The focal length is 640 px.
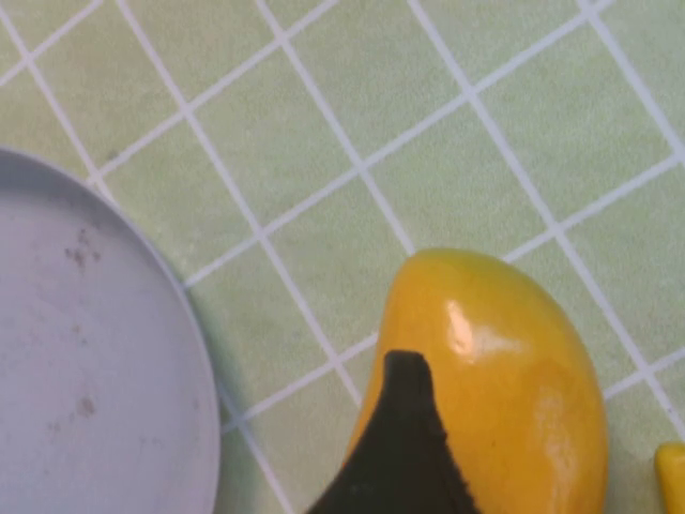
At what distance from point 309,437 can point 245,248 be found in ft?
0.200

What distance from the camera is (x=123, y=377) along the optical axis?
20.1 centimetres

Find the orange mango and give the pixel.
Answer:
(503, 375)

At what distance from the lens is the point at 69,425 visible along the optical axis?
8.16 inches

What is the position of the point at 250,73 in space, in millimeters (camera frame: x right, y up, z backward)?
(-26, 57, -194)

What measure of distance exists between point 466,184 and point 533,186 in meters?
0.018

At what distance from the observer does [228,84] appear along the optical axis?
19.5cm

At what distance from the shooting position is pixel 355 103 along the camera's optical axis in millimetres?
188

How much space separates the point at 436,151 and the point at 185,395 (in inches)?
4.09

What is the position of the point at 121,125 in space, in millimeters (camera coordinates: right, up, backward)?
(-68, 44, -204)

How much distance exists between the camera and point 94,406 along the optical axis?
0.205 meters

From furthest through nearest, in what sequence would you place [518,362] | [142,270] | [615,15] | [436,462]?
[142,270] > [615,15] > [518,362] > [436,462]

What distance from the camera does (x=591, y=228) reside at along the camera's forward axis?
6.95 inches

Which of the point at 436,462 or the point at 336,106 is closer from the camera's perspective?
the point at 436,462

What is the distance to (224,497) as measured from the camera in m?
0.204

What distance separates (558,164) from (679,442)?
0.081 meters

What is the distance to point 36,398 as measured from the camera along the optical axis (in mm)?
210

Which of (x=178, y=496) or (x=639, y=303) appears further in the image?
(x=178, y=496)
